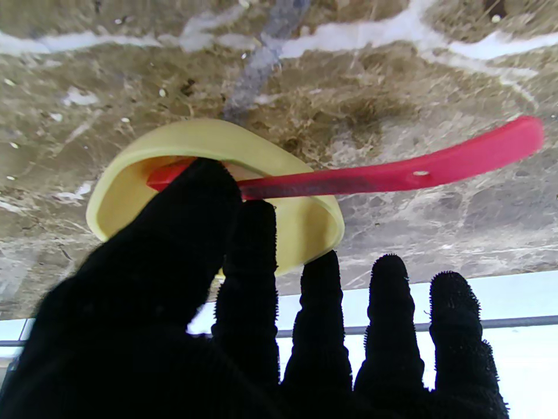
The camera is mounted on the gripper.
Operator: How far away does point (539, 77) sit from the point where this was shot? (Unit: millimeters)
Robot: 119
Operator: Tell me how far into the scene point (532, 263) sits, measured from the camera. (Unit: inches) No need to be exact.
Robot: 11
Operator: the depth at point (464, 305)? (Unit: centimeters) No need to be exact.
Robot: 11
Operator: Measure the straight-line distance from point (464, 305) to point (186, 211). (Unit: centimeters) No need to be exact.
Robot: 10
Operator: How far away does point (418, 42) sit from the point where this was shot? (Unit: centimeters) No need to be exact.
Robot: 11
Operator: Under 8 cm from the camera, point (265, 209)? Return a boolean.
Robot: false
